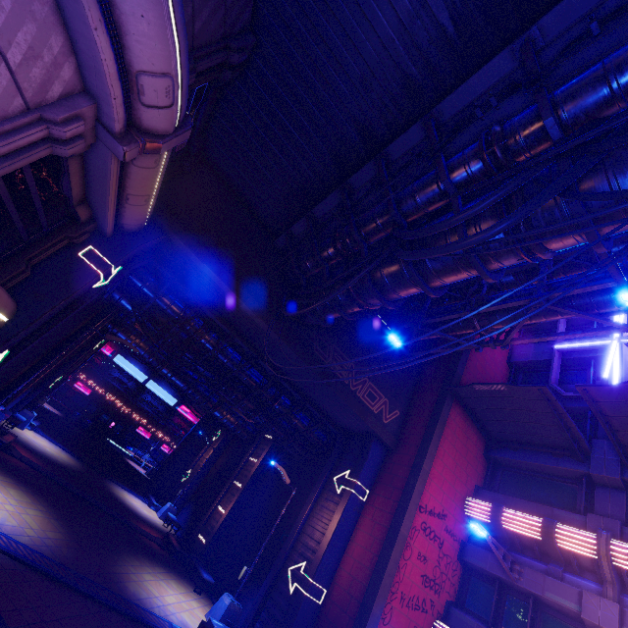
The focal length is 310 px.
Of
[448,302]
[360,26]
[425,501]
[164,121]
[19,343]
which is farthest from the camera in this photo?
[448,302]

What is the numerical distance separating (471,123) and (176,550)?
73.3 feet

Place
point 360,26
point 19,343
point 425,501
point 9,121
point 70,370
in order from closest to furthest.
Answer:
point 9,121
point 360,26
point 19,343
point 425,501
point 70,370

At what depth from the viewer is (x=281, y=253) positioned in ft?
44.8

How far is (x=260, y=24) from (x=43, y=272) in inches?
353

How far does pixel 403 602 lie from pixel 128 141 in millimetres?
16128

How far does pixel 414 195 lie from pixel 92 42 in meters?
6.64

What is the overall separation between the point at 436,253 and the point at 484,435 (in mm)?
12944

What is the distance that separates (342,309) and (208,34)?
26.5 feet

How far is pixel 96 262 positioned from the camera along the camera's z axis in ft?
32.2

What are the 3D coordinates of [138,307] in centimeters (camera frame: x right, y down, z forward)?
(-781, -28, 1399)

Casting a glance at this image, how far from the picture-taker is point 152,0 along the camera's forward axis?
466cm

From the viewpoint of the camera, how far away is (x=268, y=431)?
1633 cm

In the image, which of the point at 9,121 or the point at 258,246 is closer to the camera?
the point at 9,121

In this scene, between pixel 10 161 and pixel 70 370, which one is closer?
pixel 10 161

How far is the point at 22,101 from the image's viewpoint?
484 cm

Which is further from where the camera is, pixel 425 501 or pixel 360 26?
pixel 425 501

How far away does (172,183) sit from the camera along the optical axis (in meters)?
11.4

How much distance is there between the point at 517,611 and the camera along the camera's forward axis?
11414mm

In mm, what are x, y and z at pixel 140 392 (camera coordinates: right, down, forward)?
(-23079, 10526, 41844)

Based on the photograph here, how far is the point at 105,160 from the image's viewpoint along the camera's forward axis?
6793mm

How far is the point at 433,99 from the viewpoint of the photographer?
284 inches

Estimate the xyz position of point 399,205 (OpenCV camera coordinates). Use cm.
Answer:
(223, -281, 814)
